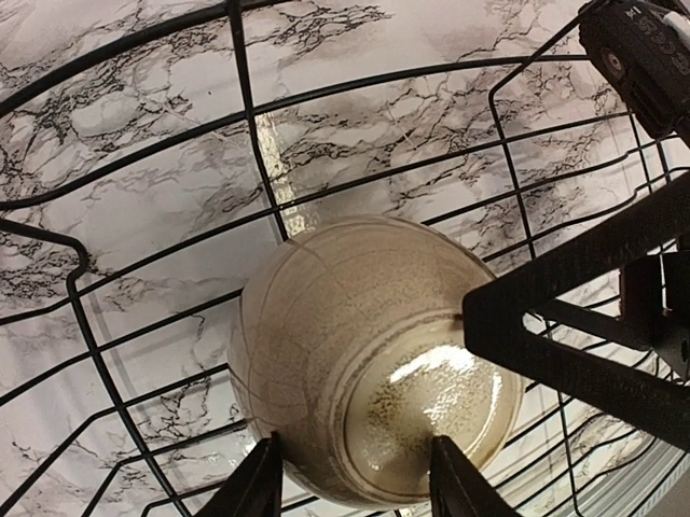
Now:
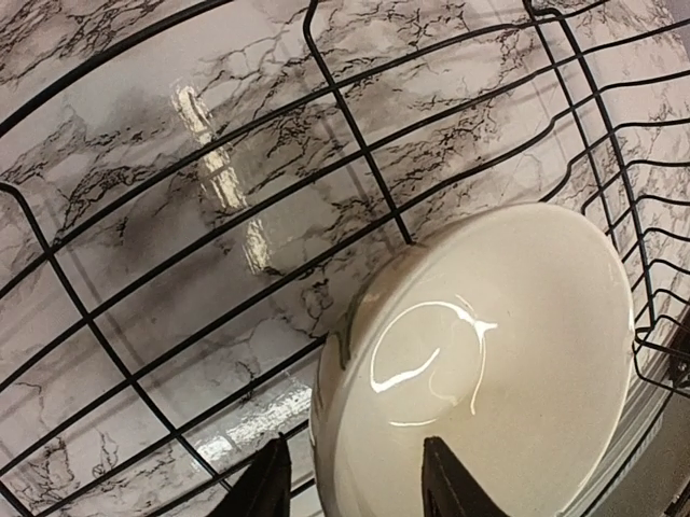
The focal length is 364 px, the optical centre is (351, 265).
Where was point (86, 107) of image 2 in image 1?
[299, 89]
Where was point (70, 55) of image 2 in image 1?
[284, 45]
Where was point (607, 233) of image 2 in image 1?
hidden
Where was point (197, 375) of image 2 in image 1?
hidden
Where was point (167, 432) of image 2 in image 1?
hidden
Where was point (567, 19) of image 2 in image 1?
hidden
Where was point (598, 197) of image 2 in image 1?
hidden
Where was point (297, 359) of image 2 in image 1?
hidden
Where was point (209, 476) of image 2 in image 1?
hidden
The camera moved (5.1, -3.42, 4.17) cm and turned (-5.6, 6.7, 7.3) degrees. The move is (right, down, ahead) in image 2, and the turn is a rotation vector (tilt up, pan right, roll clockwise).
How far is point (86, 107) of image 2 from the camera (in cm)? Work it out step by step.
Match in image 1: (299, 89)
Lens distortion: too large to triangulate
Depth ≈ 11.1 cm
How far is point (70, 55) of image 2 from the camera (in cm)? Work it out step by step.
Match in image 1: (284, 45)
Lens distortion: too large to triangulate
Depth ≈ 10.5 cm
